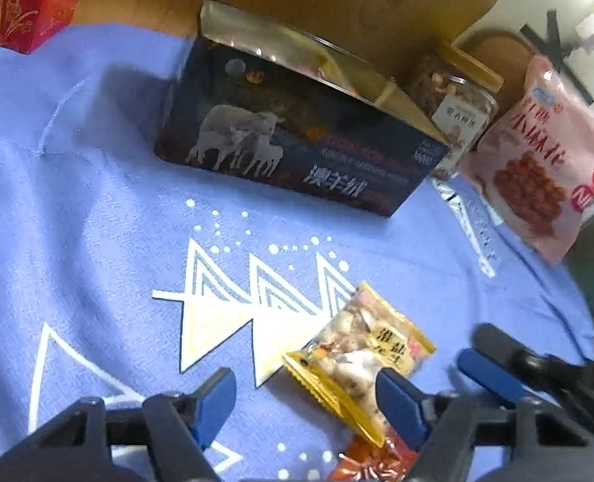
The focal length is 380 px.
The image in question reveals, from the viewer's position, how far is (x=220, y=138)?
0.221 metres

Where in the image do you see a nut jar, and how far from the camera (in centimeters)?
[458, 104], 37.1 centimeters

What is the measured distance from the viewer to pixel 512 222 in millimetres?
472

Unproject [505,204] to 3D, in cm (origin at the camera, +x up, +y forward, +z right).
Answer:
(5.9, 47.3, 29.3)

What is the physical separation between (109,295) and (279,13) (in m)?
0.359

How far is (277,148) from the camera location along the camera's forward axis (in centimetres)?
23.7

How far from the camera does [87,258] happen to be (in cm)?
15.3

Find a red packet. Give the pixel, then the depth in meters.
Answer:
(373, 464), 0.158 meters

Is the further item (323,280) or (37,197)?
(323,280)

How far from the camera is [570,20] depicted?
0.358 m

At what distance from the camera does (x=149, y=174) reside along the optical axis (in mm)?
205

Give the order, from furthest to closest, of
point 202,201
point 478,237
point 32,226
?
point 478,237
point 202,201
point 32,226

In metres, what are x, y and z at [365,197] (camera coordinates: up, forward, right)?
(0.035, 0.292, 0.054)

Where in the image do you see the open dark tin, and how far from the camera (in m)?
[291,138], 0.234 m

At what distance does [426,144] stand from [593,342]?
46.8 centimetres

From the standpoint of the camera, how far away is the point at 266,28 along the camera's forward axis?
0.953 feet

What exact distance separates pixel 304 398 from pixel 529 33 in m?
0.534

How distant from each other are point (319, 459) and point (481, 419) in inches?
3.88

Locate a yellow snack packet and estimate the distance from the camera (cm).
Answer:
(355,356), 17.4 cm

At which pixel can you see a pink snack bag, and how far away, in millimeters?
(549, 163), 415 millimeters

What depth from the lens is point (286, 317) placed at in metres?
0.195

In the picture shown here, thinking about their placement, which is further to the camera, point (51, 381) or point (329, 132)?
point (329, 132)
